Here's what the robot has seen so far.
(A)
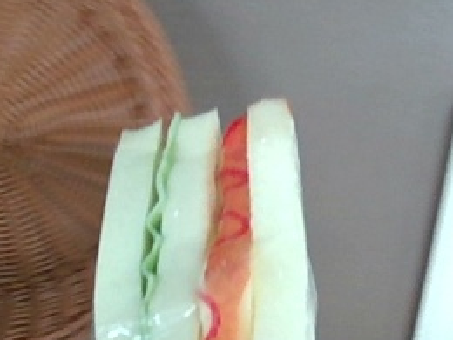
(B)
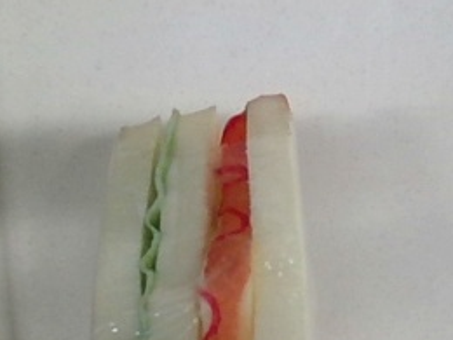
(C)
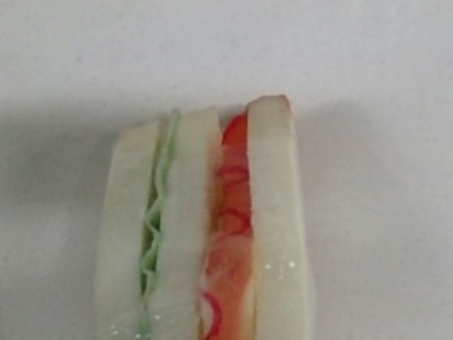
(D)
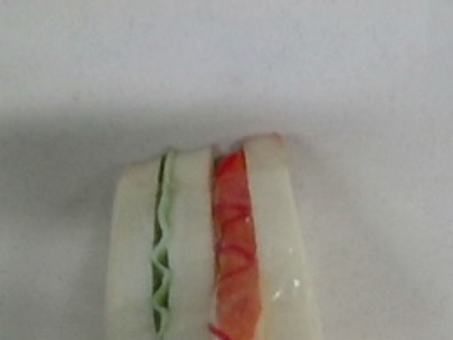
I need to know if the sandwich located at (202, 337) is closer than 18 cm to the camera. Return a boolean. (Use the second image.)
True
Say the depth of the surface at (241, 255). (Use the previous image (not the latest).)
14.8 cm.
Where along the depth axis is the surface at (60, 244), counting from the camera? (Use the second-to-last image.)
21.7 cm.
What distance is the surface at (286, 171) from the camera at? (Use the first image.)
16.2 cm.
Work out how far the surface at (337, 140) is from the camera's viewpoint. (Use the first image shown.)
46.4 cm.
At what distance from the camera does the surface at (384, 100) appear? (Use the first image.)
45.6 cm.
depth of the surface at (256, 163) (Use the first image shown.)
16.3 cm.
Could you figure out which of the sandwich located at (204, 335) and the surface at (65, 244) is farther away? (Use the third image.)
The surface at (65, 244).
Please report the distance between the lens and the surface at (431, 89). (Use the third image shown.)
20.3 cm.
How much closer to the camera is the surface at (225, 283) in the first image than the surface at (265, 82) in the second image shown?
9.3 cm.
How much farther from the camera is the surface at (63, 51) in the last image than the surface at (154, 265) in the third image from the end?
4.7 cm.
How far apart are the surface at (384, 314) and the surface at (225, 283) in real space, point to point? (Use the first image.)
36.3 cm.
